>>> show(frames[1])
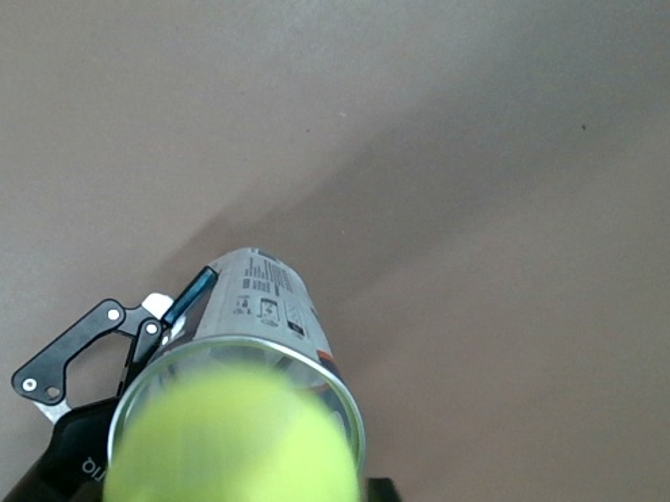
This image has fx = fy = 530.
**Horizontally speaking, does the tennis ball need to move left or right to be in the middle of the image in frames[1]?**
right

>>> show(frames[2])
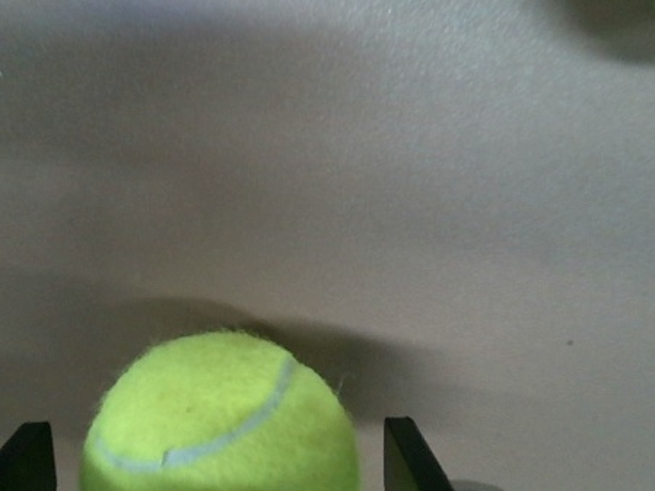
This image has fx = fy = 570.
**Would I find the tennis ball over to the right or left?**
left

